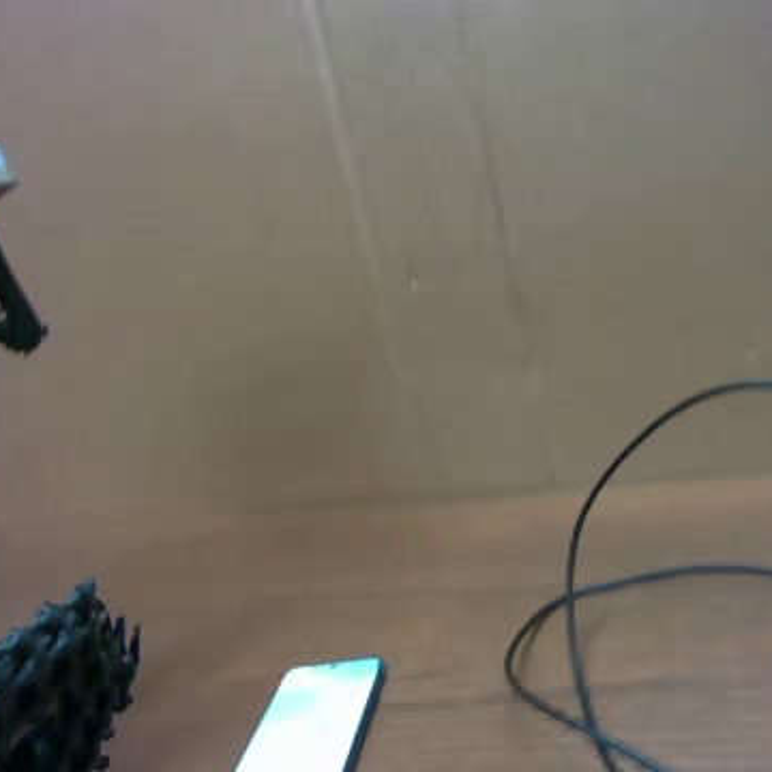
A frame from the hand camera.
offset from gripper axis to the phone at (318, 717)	10 cm to the left, 31 cm down.
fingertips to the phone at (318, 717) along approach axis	24 cm.
